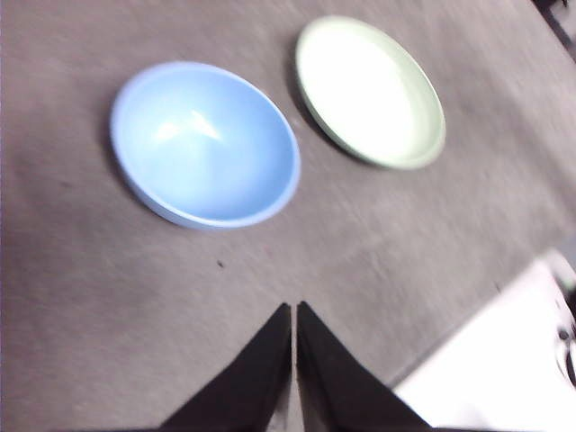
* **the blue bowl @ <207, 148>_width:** 5.5 inches.
